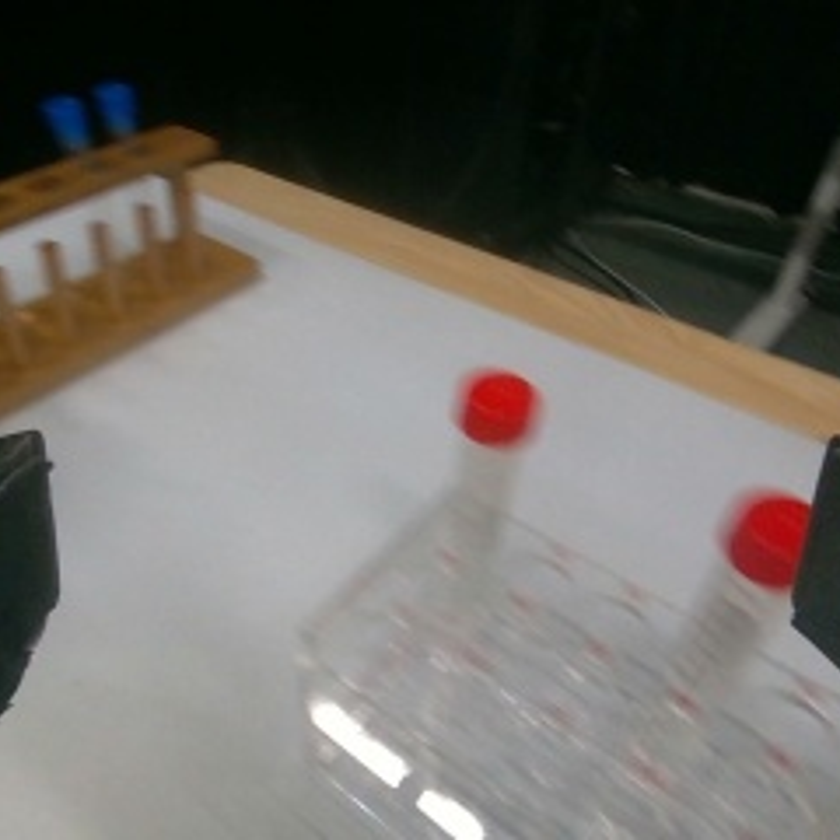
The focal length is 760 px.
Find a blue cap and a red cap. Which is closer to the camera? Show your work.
Blue cap: at (61, 106), depth: about 38.8 cm
Red cap: at (764, 540), depth: about 16.1 cm
Comparison: 16.1 < 38.8
Closer to the camera: red cap
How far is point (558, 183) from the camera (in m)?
1.64
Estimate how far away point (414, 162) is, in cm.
157.2
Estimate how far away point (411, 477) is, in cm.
35.5
